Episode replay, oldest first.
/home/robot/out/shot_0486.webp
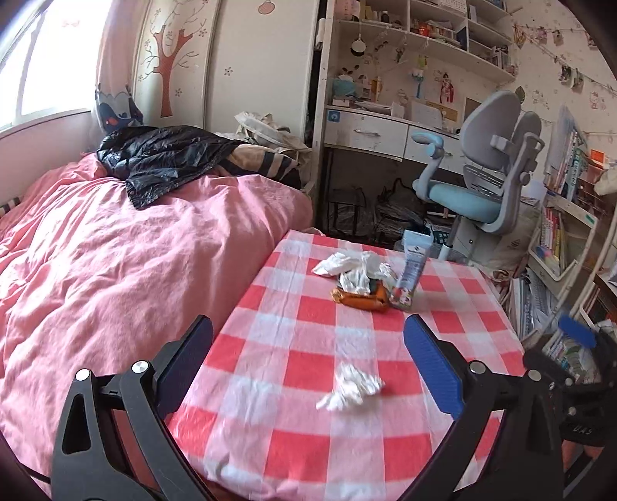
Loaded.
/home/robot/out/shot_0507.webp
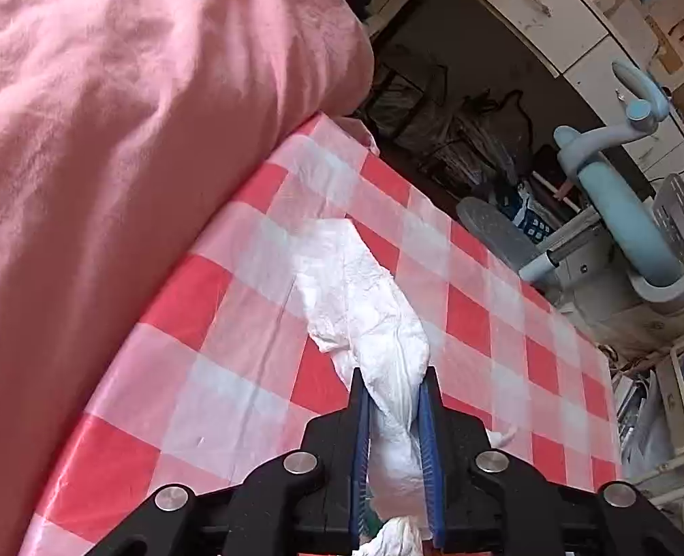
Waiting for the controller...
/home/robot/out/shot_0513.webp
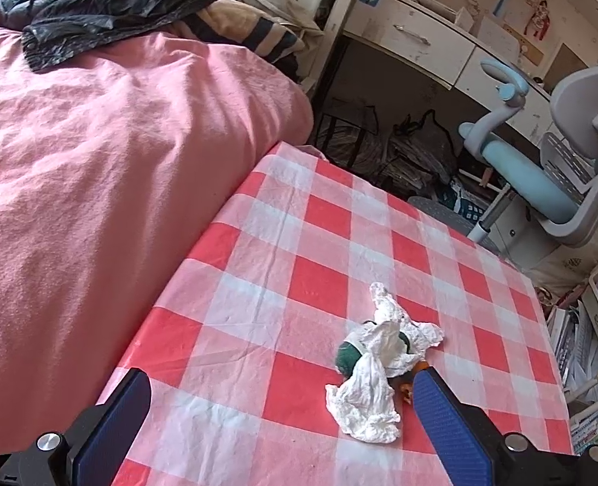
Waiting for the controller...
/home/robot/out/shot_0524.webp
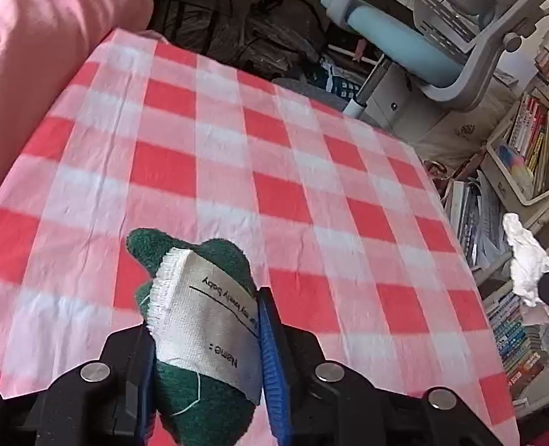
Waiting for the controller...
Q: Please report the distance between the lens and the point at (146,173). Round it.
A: 29 centimeters
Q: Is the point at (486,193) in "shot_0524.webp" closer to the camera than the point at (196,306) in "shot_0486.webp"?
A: no
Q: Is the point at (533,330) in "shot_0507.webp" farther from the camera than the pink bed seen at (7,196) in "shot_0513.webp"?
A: yes
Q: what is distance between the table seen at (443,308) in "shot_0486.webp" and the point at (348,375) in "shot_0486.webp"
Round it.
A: 24 centimeters
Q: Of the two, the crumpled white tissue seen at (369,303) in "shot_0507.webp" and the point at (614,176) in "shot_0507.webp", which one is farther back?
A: the point at (614,176) in "shot_0507.webp"
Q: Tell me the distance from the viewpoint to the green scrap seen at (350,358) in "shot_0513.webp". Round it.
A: 23 centimeters
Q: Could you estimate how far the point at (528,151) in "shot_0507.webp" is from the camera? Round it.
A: 148 centimeters
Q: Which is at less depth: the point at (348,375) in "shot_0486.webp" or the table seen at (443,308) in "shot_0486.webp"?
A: the point at (348,375) in "shot_0486.webp"
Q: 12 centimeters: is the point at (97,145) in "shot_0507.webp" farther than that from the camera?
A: yes
